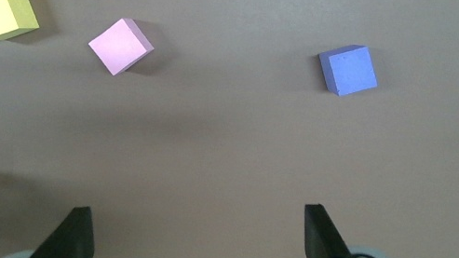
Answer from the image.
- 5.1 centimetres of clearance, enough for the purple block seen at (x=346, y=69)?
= no
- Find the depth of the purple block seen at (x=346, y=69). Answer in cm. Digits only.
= 52.1
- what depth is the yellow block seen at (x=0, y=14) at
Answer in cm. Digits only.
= 51.4
